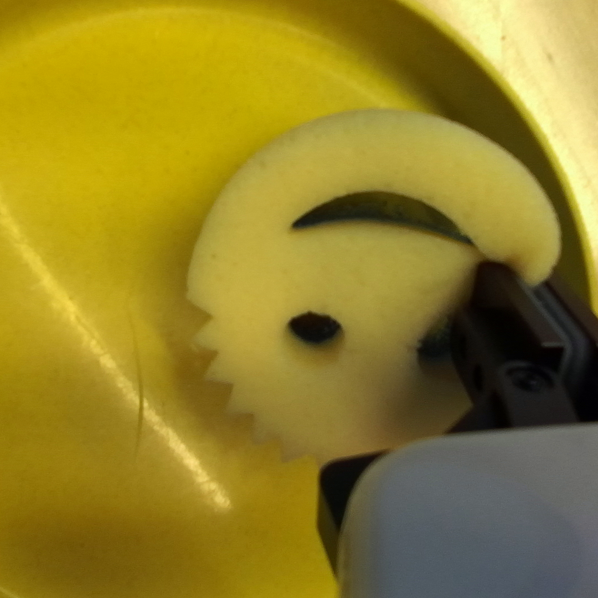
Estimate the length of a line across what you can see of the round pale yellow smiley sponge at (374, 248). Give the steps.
Real size ~ 9.9 cm
Edge pixels: (261, 435), (453, 121)
Apparent size = sqrt((453 - 261)**2 + (435 - 121)**2) = 368 px
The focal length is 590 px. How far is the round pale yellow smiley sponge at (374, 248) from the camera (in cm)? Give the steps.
Distance from the camera = focal length * real size / apparent size = 590 * 9.9 / 368 = 15.9 cm
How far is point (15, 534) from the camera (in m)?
0.202
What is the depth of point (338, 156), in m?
0.135
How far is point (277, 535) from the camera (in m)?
0.211
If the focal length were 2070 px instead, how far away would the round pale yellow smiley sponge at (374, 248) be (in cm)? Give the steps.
Distance from the camera = focal length * real size / apparent size = 2070 * 9.9 / 368 = 55.7 cm
